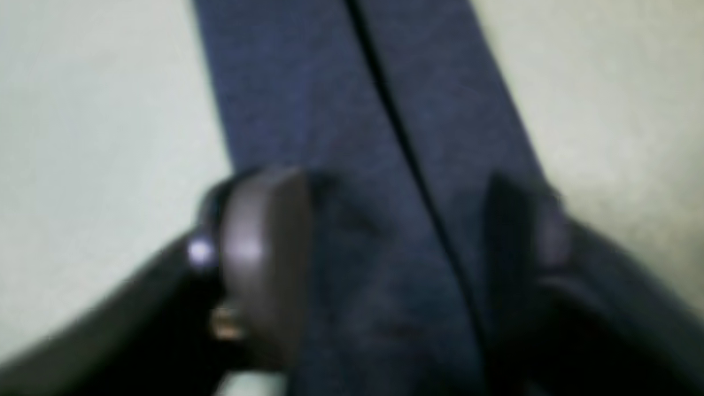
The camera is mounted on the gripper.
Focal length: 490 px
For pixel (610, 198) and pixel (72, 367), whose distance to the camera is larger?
Pixel (610, 198).
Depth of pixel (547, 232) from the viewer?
Roughly 8.1 cm.
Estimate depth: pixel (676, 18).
Roughly 12.7 cm.
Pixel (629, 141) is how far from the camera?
Roughly 12.4 cm.
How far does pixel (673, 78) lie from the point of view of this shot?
Roughly 12.5 cm.
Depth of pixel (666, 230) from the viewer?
Roughly 11.9 cm.
